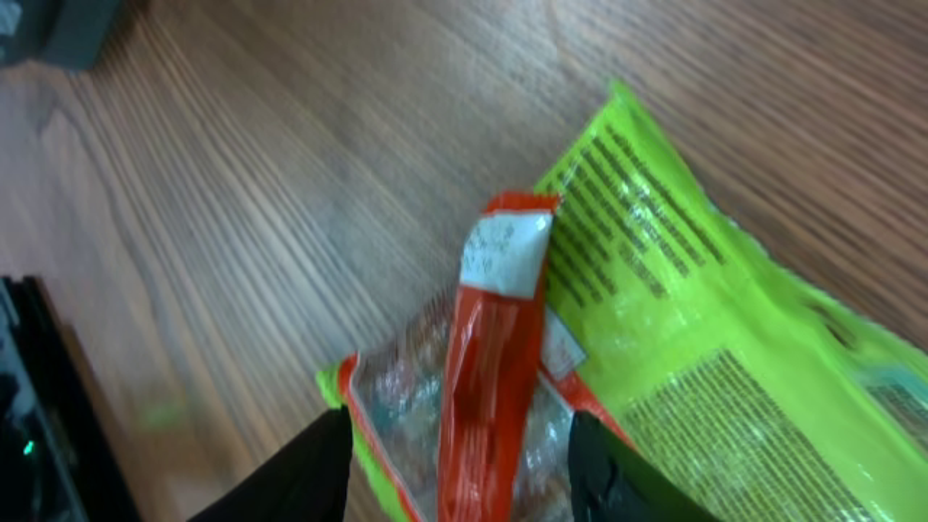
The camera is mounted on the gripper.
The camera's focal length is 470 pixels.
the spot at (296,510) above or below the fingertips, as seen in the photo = below
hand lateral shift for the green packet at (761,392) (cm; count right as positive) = +8
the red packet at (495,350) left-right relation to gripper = right
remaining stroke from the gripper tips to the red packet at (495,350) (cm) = 4
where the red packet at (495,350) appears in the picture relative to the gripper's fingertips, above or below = above
